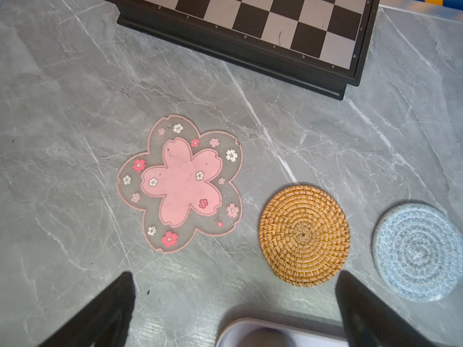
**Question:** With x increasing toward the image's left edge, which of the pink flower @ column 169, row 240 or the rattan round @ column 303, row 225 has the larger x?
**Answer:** the pink flower

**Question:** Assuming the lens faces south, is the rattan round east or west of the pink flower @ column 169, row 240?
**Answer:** west

